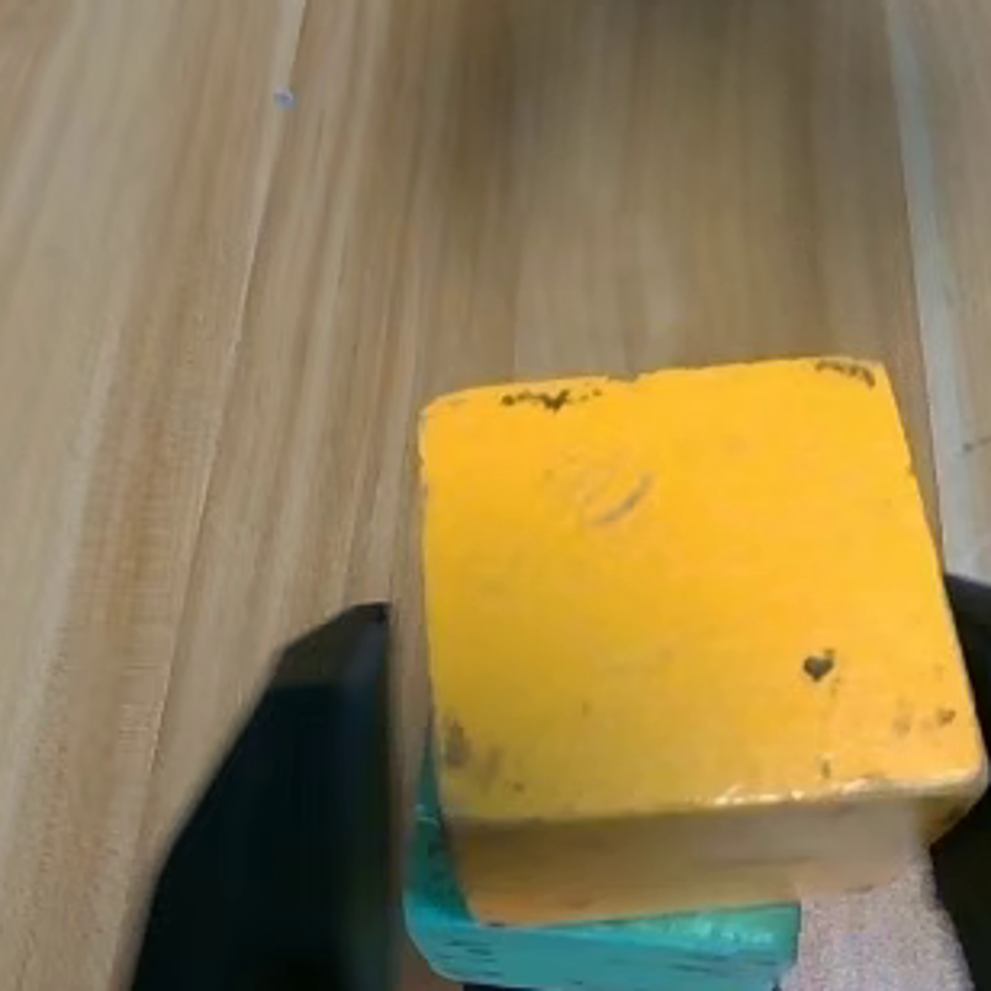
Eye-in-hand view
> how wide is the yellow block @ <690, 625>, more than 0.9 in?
yes
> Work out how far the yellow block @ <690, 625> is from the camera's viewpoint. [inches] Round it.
Maybe 4 in.
